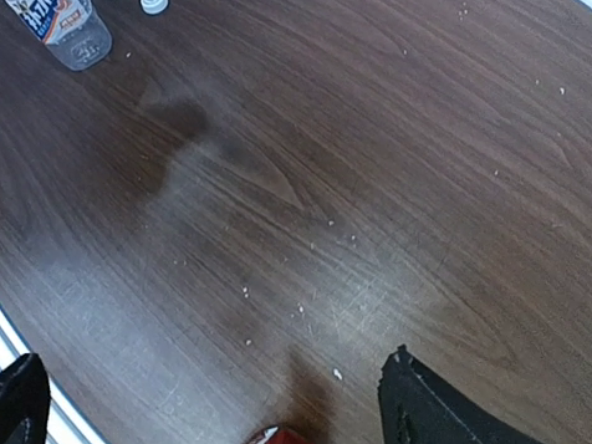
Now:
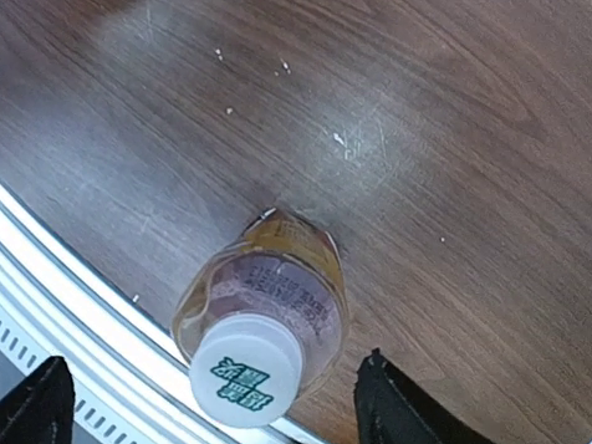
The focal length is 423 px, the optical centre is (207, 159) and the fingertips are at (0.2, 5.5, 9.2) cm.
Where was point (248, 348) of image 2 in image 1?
out of view
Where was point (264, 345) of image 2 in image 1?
out of view
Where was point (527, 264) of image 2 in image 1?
out of view
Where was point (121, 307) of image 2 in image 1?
out of view
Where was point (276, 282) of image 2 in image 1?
out of view
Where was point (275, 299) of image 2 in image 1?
out of view
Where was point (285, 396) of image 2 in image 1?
out of view
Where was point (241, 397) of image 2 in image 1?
out of view
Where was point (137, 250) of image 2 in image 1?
[154, 441]
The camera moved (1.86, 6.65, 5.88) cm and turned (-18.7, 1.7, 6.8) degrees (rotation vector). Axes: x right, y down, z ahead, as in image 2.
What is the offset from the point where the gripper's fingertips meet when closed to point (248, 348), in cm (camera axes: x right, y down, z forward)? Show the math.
In image 1: out of view, so can't triangulate
Estimated depth ≈ 9.6 cm
Right of the camera ≈ 1.0 cm
Down from the camera ≈ 4.6 cm
From the fingertips = (right, down, depth) - fingertips = (1.0, 4.6, 9.6) - (0.2, 5.5, 9.2) = (0.8, -0.9, 0.4) cm
Between the fingers? maybe
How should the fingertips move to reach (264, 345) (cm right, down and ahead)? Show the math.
In image 1: out of view, so can't triangulate
Estimated depth ≈ 9.6 cm
Right of the camera ≈ 1.4 cm
Down from the camera ≈ 4.6 cm
From the fingertips = (right, down, depth) - fingertips = (1.4, 4.6, 9.6) - (0.2, 5.5, 9.2) = (1.2, -0.9, 0.4) cm
Between the fingers? maybe
